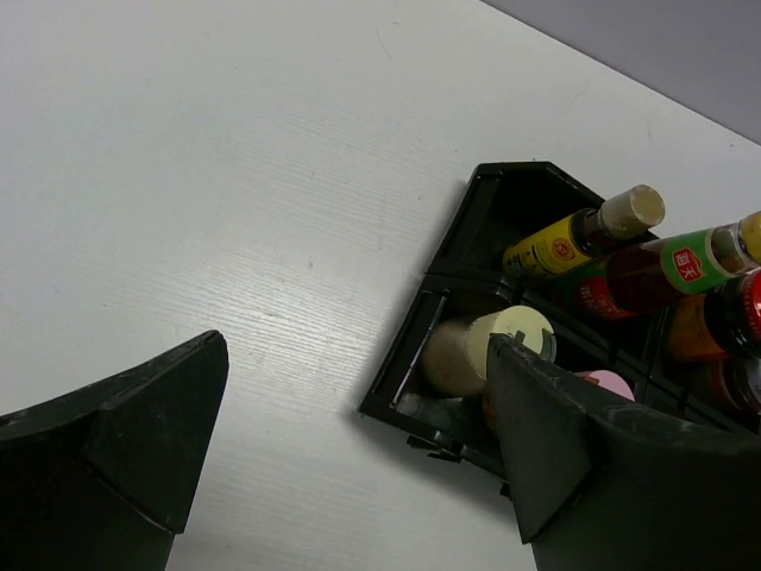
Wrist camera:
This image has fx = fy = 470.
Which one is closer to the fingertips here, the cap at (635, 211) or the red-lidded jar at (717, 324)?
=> Of the cap at (635, 211) and the red-lidded jar at (717, 324), the one the claw is nearest to is the cap.
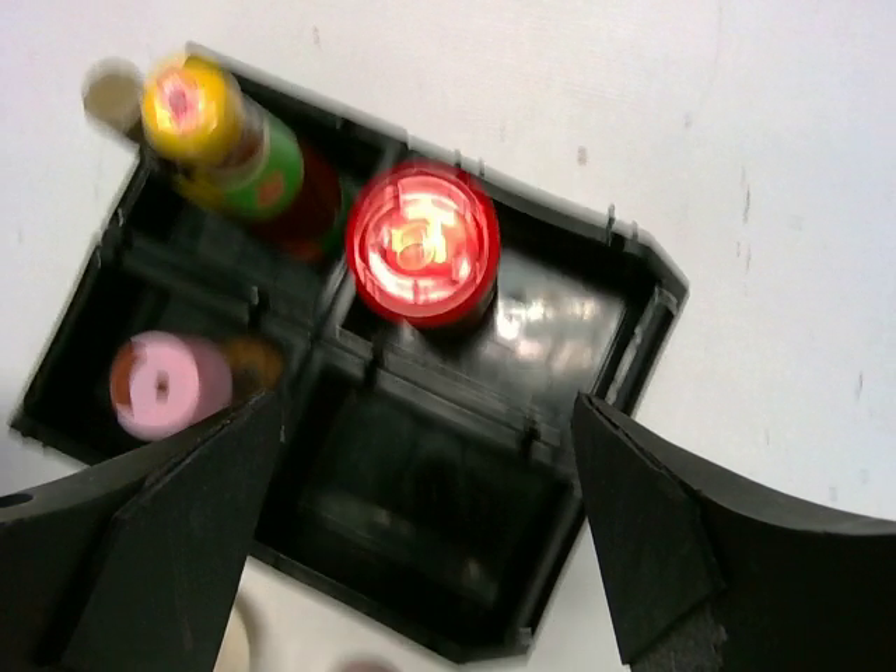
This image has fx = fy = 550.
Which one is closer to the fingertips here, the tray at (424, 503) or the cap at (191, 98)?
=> Of the tray at (424, 503) and the cap at (191, 98), the one the claw is nearest to is the cap.
